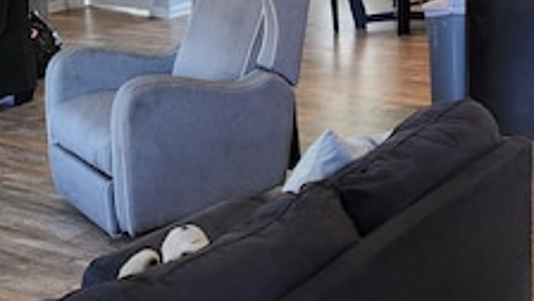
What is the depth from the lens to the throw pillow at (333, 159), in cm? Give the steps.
Edges: (284, 192), (388, 131)
Physical size across the line of sight ≈ 24.0 cm
Size in pixels = sqrt((388 - 284)^2 + (192 - 131)^2) = 121 px
Focal length ≈ 960 px
Depth = focal length * physical size / size in pixels = 960 * 24.0 / 121 = 190.4 cm
